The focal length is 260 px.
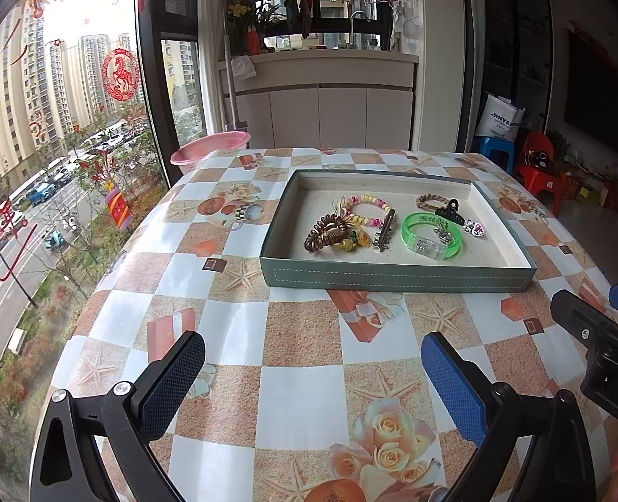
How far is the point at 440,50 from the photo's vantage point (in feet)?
3.23

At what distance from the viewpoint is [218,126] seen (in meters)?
1.44

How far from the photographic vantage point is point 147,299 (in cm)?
23.2

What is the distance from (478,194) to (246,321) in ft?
1.21

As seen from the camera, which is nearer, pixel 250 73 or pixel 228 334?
pixel 228 334

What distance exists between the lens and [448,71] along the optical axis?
1057 mm

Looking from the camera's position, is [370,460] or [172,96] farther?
[172,96]

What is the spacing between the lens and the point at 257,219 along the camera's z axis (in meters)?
0.35

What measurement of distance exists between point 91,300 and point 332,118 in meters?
1.54

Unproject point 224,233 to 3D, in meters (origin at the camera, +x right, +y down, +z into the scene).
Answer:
(-0.107, -0.022, 0.319)

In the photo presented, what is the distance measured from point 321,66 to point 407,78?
51.0 centimetres

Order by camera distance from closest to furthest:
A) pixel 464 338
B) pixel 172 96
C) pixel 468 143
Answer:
pixel 464 338 < pixel 172 96 < pixel 468 143

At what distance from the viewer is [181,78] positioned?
3.627 ft

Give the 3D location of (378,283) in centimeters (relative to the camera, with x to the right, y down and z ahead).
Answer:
(6.4, 2.9, 23.2)

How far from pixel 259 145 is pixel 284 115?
260 mm

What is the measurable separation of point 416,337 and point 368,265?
7.5 centimetres

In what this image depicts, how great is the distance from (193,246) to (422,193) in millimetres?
342

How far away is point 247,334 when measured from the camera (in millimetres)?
210

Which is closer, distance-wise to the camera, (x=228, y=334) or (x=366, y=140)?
(x=228, y=334)

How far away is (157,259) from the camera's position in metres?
0.28

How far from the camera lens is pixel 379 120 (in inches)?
56.09

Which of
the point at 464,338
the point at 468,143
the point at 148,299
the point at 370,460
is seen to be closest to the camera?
the point at 370,460

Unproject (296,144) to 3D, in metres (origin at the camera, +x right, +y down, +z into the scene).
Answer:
(-0.082, -0.677, 1.563)
